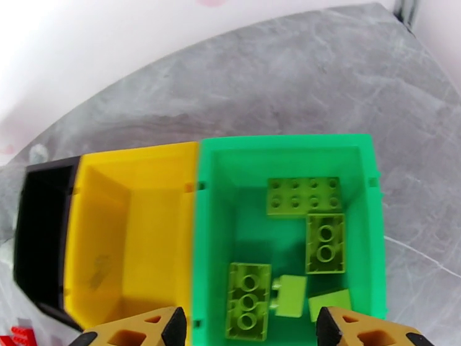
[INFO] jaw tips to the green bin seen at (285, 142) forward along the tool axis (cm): 10.8
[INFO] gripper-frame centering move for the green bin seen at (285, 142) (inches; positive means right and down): (0.9, -1.4)
